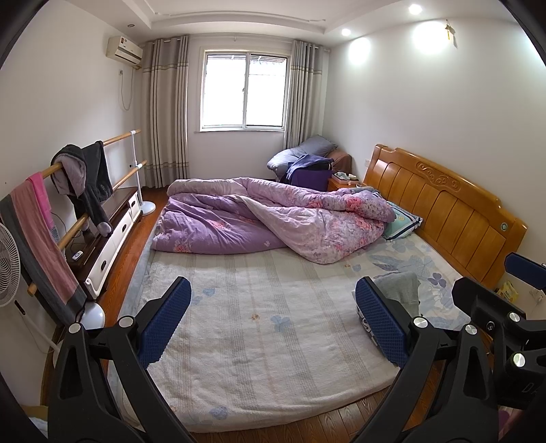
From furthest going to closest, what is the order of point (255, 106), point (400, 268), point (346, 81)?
1. point (255, 106)
2. point (346, 81)
3. point (400, 268)

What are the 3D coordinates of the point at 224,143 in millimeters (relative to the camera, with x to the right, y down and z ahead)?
(-768, -1212, 3119)

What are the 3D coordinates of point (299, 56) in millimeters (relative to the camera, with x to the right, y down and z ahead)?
(437, -2636, 2576)

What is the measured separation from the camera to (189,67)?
2.367 meters

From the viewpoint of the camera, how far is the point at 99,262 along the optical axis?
1.205 metres

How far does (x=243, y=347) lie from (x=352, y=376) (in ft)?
1.385

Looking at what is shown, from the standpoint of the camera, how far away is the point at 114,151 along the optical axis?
197.9 centimetres

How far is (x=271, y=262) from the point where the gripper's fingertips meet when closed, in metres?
1.012

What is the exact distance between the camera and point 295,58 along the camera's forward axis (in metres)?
2.589

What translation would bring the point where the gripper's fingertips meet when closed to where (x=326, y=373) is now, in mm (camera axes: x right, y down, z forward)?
(192, 514, 447)

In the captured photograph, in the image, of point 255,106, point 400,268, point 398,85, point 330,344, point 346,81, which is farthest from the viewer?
point 255,106

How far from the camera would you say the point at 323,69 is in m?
2.807

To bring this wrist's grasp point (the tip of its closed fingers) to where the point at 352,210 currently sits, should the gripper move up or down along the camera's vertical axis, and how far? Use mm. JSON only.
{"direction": "up", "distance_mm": 101}

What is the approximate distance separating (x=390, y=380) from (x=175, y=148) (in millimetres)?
3536

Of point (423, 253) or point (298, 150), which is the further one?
point (298, 150)

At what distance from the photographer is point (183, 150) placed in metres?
2.916

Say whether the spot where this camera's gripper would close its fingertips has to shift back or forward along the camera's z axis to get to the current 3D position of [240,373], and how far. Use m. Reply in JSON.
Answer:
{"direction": "forward", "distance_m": 0.439}

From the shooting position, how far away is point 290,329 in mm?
756

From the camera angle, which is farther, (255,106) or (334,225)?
(255,106)

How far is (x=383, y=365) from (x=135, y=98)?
3.871 m

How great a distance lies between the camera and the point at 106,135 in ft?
5.742

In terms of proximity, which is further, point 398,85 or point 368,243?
point 398,85

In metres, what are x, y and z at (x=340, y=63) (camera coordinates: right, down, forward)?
(1.053, -2.415, 2.437)

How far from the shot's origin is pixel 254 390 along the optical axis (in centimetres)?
51.8

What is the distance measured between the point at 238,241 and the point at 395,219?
1211 mm

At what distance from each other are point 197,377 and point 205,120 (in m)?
3.351

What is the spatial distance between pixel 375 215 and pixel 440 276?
0.639 meters
